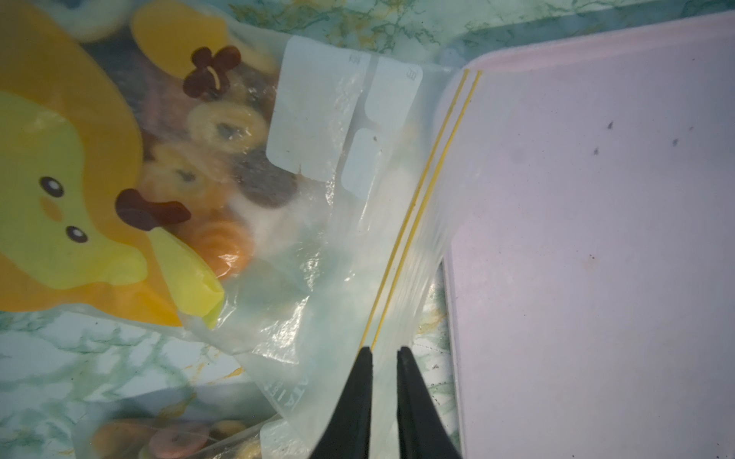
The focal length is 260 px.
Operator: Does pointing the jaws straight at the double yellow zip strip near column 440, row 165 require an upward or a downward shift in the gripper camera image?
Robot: up
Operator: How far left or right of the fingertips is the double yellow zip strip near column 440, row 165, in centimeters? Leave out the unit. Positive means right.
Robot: +3
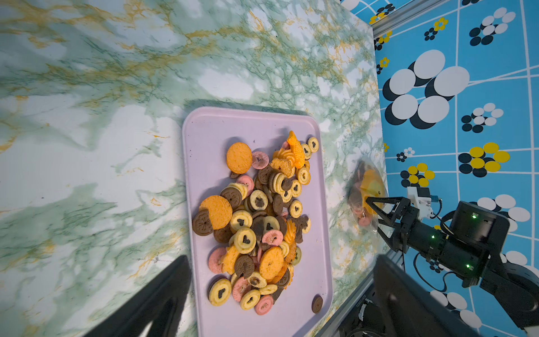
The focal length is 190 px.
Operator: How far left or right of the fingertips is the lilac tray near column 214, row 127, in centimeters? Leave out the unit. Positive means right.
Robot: -9
